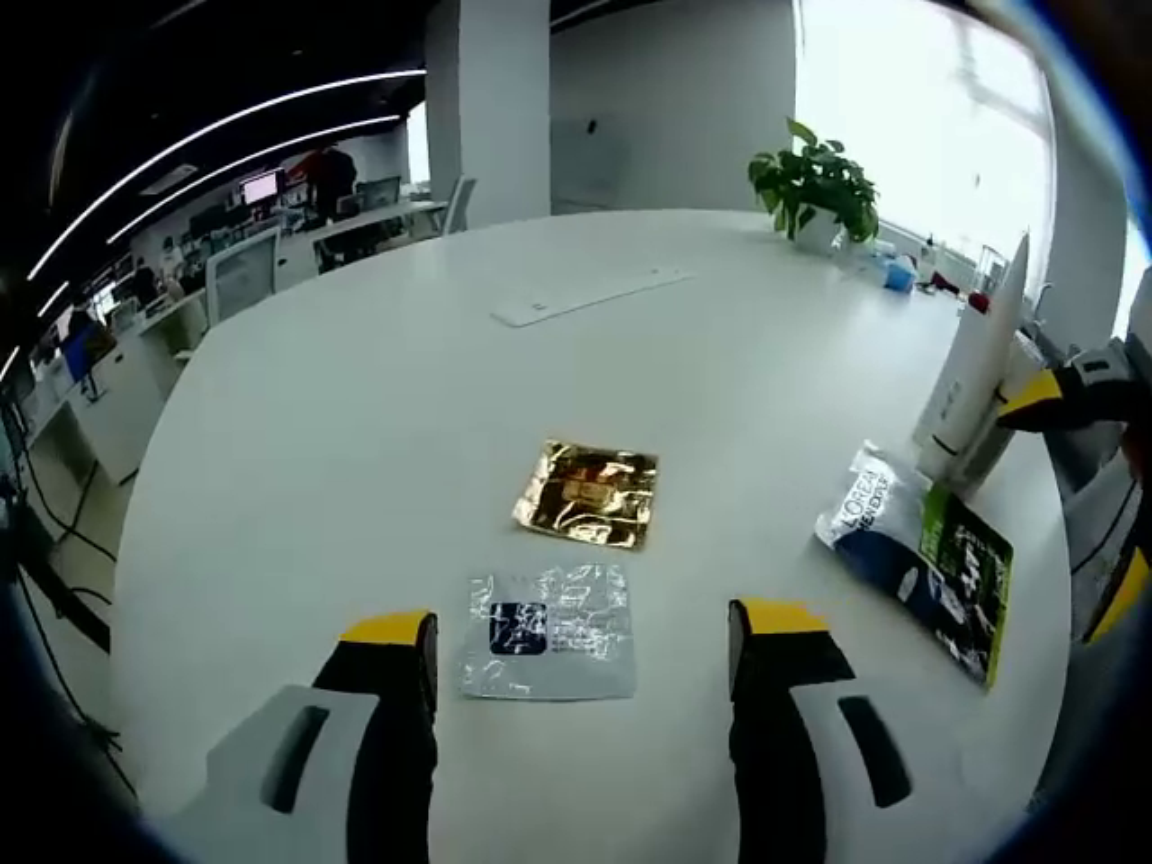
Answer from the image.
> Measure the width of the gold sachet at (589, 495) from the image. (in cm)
6.2cm.
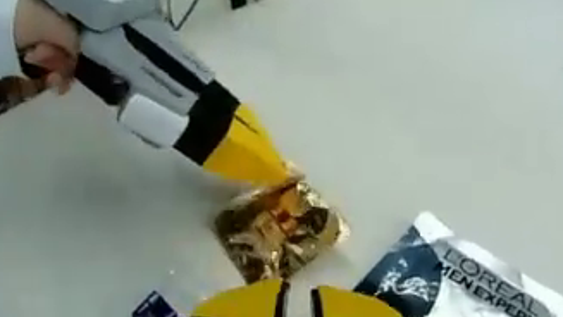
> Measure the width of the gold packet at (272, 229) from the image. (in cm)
5.9cm.
